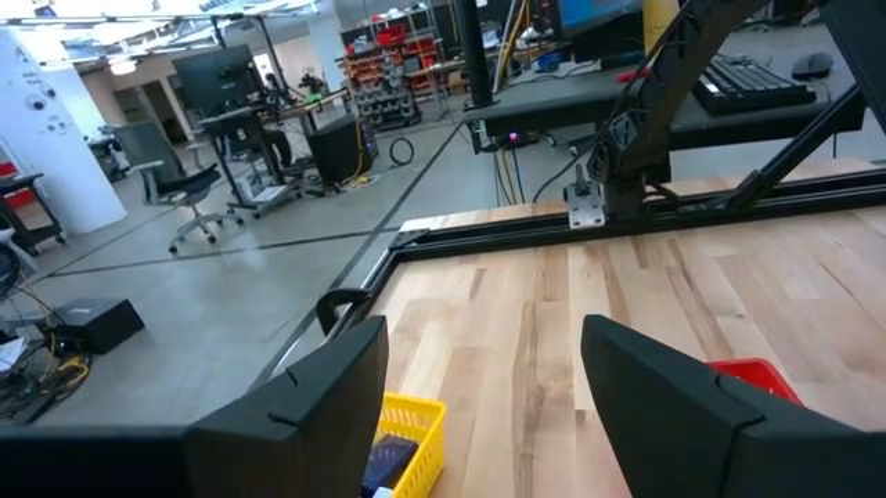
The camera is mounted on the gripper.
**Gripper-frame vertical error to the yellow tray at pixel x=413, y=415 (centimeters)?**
down 19.7

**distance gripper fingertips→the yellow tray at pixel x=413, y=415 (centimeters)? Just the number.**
28.8

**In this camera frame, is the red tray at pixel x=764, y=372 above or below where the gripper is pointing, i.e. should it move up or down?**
down

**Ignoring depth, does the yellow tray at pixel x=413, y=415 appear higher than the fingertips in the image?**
no

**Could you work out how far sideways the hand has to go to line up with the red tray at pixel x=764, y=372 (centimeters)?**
right 20.9

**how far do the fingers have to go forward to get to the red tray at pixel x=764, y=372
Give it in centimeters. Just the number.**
16.5

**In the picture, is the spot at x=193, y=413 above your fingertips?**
no

